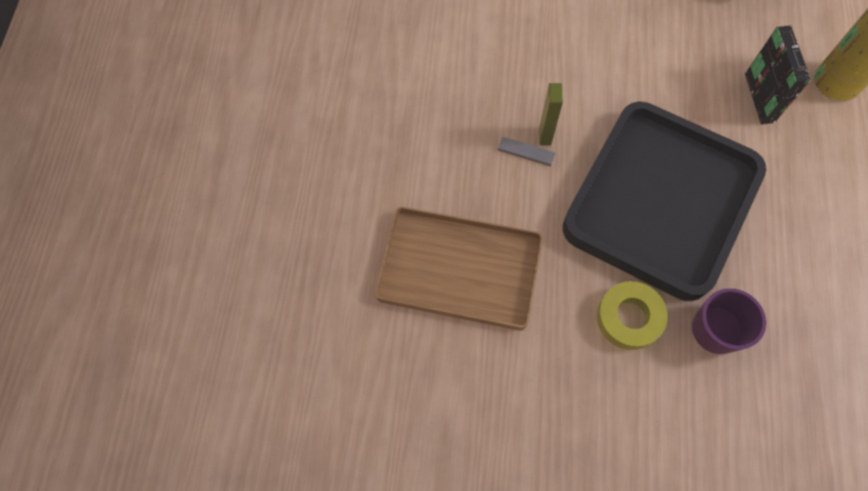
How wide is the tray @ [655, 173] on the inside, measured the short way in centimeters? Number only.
14.4
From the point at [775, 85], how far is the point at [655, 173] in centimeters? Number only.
15.3
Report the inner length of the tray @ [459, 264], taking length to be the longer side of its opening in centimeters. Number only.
15.3
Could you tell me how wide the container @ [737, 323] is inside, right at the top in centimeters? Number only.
5.2
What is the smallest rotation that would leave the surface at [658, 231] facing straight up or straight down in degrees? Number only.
0
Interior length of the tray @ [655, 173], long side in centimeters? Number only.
16.3
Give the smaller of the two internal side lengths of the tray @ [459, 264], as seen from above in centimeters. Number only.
10.0
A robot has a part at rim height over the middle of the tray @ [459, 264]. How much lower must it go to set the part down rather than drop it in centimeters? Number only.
1.3
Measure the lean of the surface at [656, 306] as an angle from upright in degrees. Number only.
90
